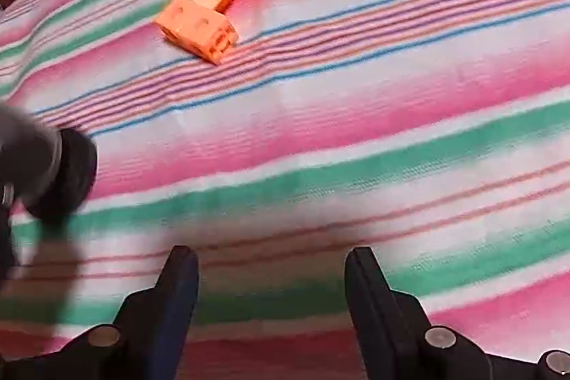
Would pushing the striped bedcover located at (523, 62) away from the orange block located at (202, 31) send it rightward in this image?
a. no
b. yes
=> b
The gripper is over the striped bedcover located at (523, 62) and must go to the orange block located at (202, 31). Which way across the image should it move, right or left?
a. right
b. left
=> b
